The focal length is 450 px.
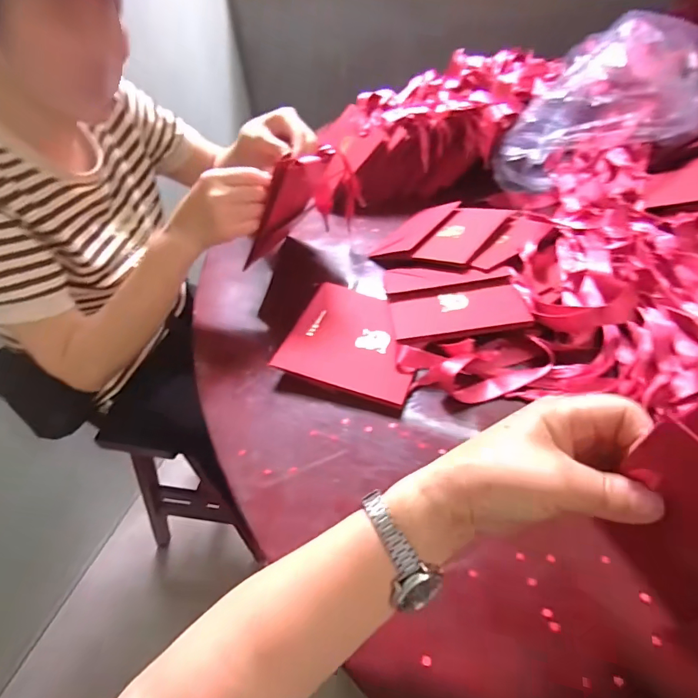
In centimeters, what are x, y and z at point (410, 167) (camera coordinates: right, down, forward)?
(9.3, -27.4, 67.8)

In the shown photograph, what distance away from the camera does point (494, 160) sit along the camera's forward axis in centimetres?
67.1

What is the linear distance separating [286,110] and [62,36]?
0.767ft

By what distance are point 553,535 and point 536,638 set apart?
7.3 centimetres

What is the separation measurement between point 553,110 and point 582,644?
0.620m

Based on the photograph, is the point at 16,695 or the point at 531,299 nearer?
the point at 531,299

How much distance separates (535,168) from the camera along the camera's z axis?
2.346 feet

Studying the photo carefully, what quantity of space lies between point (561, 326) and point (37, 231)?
1.950ft

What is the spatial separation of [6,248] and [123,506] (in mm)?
923

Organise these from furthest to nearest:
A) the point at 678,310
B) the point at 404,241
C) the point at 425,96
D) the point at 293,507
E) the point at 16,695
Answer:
the point at 16,695 > the point at 425,96 > the point at 404,241 > the point at 678,310 > the point at 293,507

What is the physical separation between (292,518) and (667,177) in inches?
24.64

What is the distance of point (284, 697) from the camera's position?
0.244 m

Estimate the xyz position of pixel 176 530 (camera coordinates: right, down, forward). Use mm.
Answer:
(-457, 482, 1192)

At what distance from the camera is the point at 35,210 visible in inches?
20.60

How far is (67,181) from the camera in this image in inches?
23.03

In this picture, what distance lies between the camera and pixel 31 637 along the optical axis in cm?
102.3

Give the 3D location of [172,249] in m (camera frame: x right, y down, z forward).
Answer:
(-0.196, -0.111, 0.500)

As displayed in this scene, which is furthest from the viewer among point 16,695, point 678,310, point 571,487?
point 16,695

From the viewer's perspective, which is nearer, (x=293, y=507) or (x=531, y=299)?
(x=293, y=507)

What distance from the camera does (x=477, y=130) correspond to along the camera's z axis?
650 mm

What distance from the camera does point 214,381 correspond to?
1.529 feet

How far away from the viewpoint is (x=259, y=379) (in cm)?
46.8

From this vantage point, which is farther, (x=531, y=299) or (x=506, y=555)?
(x=531, y=299)
